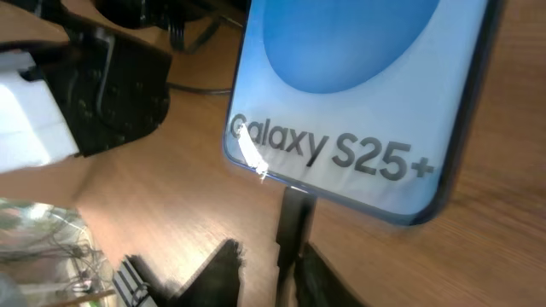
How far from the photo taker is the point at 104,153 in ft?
2.436

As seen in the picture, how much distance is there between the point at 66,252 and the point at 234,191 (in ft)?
8.552

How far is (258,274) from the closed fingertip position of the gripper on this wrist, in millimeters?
310

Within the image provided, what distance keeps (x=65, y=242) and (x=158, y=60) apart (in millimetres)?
2805

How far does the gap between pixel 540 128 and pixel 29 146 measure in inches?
15.91

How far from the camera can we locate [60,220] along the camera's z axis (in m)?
2.303

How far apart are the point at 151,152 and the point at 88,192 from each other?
0.264 m

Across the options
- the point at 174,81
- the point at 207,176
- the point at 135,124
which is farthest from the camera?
the point at 174,81

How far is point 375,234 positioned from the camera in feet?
1.016

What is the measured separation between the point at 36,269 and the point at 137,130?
9.252 feet

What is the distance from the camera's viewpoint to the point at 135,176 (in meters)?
0.621

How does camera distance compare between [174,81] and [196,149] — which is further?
[174,81]

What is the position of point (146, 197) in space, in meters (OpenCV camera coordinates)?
(-0.257, 0.092, 0.571)

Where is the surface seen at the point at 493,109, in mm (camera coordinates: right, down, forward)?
(231, -45, 285)

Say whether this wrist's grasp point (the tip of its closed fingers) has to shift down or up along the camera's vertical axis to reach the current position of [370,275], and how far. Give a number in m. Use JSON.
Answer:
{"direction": "down", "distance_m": 0.098}

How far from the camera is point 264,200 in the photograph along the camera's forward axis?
0.407m

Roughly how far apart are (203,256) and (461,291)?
340mm

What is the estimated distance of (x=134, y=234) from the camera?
1.826 feet

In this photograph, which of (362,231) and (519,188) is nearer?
(519,188)

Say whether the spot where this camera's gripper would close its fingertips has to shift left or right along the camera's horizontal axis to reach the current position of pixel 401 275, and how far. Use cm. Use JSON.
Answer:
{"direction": "right", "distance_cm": 13.5}

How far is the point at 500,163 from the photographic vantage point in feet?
0.878

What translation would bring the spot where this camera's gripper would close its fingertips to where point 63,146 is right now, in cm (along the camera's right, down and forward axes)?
(-12.3, -3.9, 6.9)

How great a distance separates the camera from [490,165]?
27.1 cm

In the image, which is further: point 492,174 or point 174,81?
point 174,81

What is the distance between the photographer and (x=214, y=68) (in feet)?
1.907

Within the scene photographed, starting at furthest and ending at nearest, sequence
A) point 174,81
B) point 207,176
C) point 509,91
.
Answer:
1. point 174,81
2. point 207,176
3. point 509,91

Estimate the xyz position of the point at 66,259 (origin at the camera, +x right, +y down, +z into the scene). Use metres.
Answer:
(-1.722, 0.900, 2.308)
